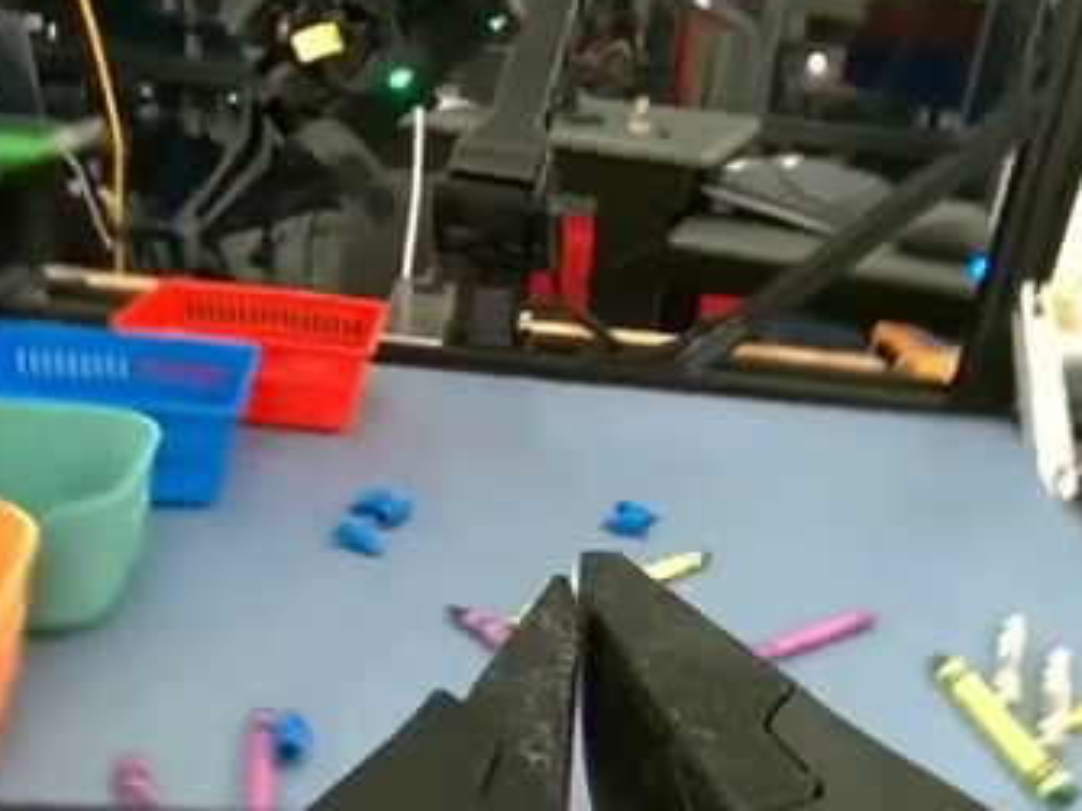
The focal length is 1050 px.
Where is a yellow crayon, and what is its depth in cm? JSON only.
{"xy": [1041, 770], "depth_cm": 37.6}
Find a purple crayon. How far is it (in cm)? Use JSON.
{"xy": [466, 618], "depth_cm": 44.0}
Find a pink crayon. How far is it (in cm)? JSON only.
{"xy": [799, 641], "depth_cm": 44.7}
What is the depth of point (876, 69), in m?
3.59
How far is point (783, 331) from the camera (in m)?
0.93
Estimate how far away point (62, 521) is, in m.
0.38
